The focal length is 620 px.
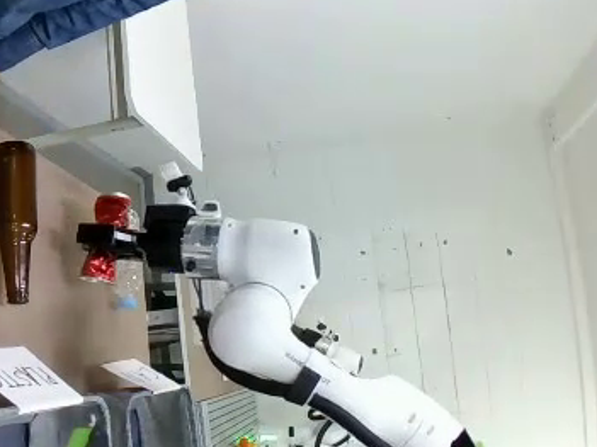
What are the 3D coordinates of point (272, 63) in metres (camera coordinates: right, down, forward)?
(-0.113, -0.782, 2.953)

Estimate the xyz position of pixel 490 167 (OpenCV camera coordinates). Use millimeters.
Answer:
(1158, -353, 3604)

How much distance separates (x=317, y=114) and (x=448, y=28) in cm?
97.4

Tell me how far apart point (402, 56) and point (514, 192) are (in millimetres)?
1148

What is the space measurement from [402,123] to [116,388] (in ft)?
9.71

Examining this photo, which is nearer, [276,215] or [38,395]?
[38,395]

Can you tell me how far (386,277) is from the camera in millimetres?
3556

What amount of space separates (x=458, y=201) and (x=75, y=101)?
2207mm

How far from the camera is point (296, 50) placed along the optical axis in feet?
9.40

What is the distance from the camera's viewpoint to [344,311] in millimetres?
3551

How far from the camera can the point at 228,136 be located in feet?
11.87

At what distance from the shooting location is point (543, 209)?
11.515ft

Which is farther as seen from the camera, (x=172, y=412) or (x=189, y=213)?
(x=172, y=412)

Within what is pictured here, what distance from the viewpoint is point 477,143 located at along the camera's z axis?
3639 millimetres

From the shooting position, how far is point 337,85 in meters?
3.18

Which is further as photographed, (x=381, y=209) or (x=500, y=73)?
(x=381, y=209)

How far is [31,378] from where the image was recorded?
0.57 metres
